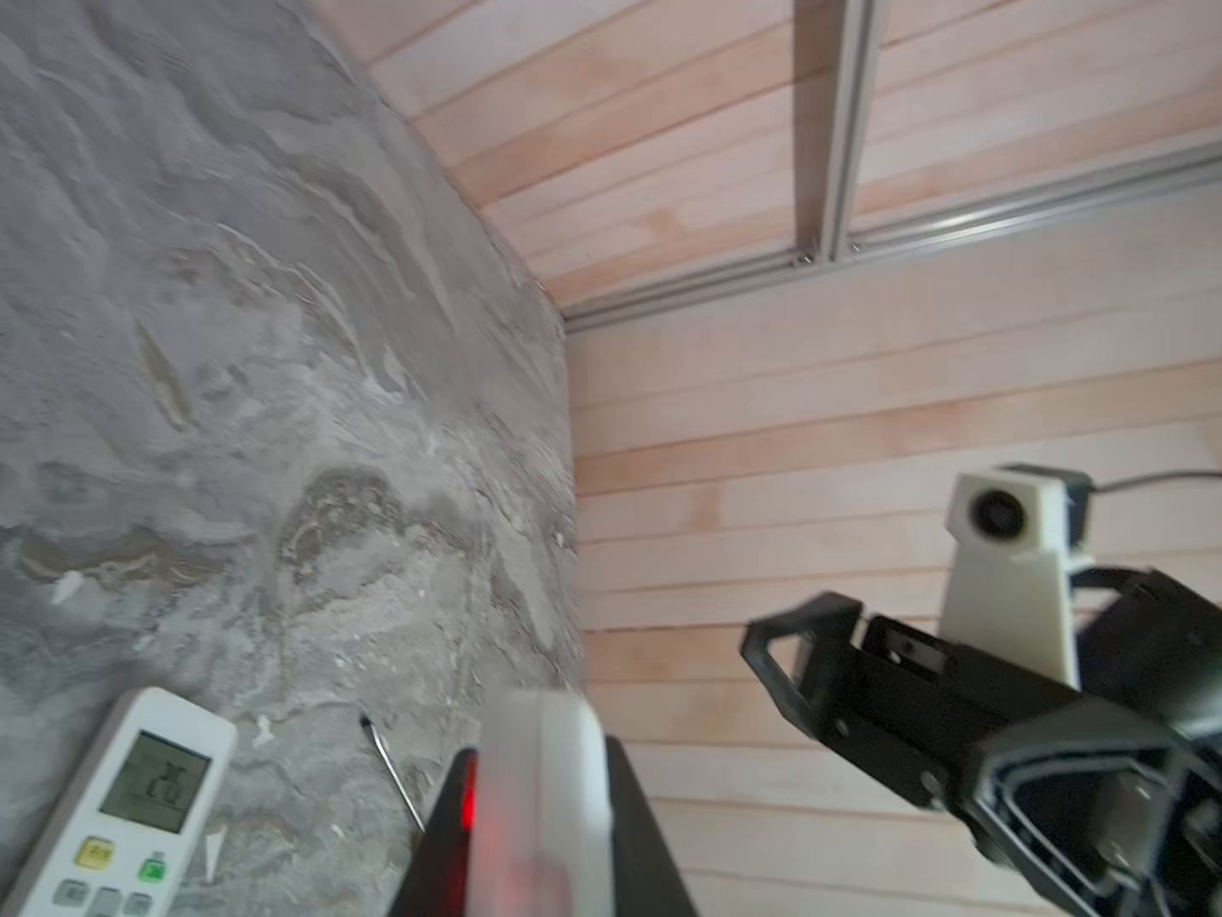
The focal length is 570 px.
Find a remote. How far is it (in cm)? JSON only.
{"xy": [114, 834], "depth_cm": 21.0}
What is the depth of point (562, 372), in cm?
82.0
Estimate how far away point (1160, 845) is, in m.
0.20
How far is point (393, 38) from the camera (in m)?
0.47
